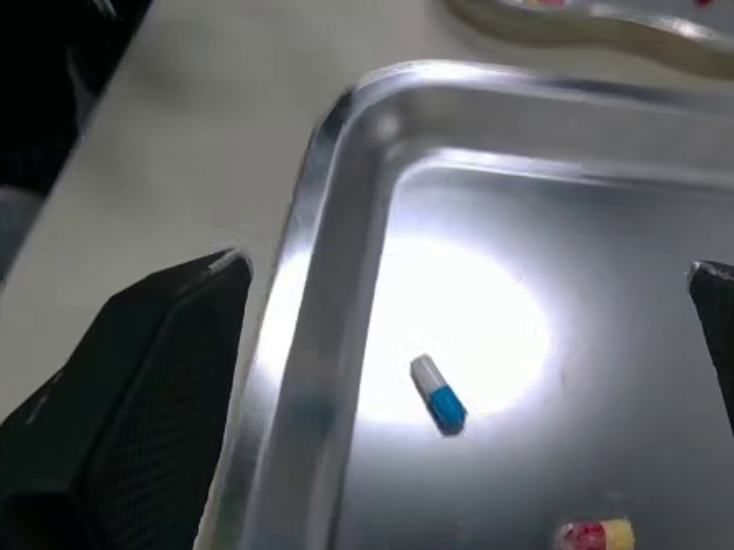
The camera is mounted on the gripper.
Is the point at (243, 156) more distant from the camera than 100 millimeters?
yes
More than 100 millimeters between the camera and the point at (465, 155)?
yes
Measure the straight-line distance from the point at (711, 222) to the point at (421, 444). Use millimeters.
A straight line from the point at (711, 222) to the point at (421, 444) would be 137 millimeters long.
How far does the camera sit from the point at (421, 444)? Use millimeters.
The point at (421, 444) lies at roughly 196 millimeters from the camera.
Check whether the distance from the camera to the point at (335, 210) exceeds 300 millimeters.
no
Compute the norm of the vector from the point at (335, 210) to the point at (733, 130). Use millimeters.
The distance from the point at (335, 210) to the point at (733, 130) is 148 millimeters.
